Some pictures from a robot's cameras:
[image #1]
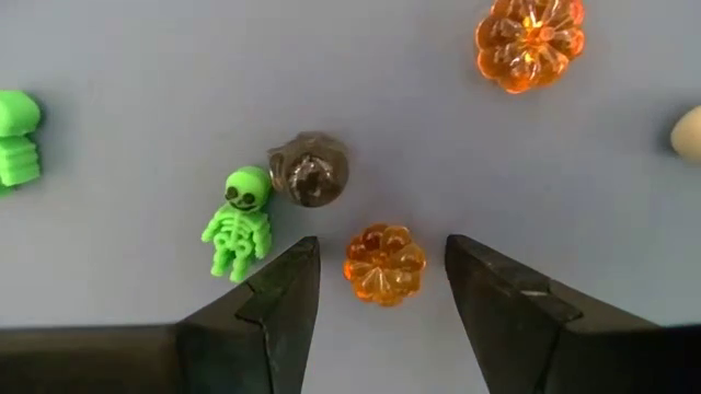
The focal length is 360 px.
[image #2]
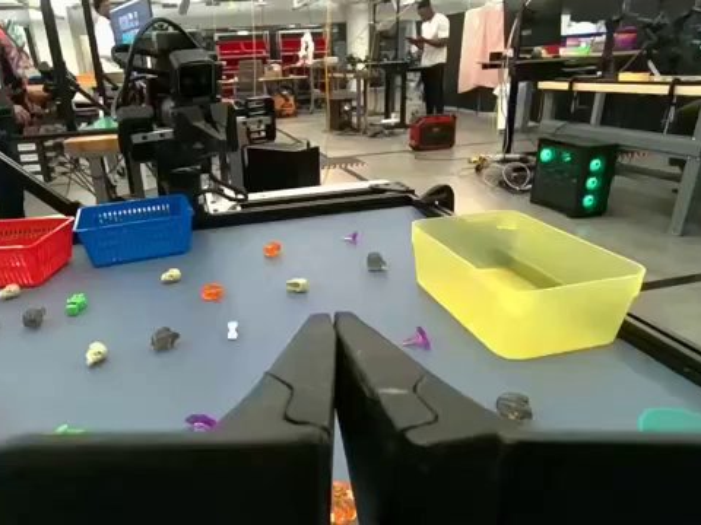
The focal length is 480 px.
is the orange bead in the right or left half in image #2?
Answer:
Left.
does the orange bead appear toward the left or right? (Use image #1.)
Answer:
Right.
